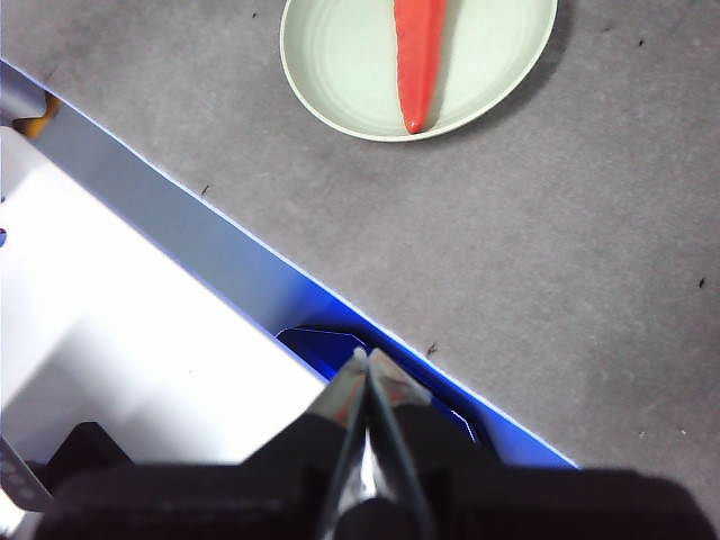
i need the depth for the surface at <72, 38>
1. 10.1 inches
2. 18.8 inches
2. 18.8 inches
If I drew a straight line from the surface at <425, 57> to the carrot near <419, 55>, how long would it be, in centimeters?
0.5 centimeters.
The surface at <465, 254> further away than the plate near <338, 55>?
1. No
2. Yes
1. No
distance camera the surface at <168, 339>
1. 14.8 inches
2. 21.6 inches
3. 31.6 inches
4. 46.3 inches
1. 14.8 inches
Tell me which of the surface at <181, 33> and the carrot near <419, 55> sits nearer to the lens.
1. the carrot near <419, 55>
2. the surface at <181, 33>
1. the carrot near <419, 55>
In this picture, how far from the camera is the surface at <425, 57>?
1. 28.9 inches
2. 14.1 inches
2. 14.1 inches
